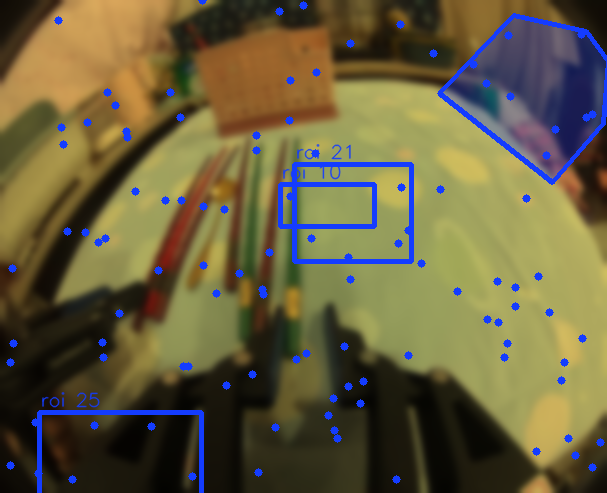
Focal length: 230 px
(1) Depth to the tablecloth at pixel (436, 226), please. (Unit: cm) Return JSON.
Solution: {"value_cm": 14.8}
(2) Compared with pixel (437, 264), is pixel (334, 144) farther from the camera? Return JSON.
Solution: {"value": true}
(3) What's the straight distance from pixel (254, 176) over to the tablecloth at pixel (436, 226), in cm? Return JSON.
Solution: {"value_cm": 16.9}
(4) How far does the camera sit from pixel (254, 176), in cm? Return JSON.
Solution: {"value_cm": 21.9}
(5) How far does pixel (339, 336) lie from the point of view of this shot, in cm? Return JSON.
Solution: {"value_cm": 8.9}
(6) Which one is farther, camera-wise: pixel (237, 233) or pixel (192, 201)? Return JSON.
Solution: {"value": "pixel (192, 201)"}
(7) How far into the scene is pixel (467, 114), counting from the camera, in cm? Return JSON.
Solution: {"value_cm": 27.8}
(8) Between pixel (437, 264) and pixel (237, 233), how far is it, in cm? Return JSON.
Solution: {"value_cm": 14.2}
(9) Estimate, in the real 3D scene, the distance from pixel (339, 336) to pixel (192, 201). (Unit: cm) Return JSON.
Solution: {"value_cm": 19.8}
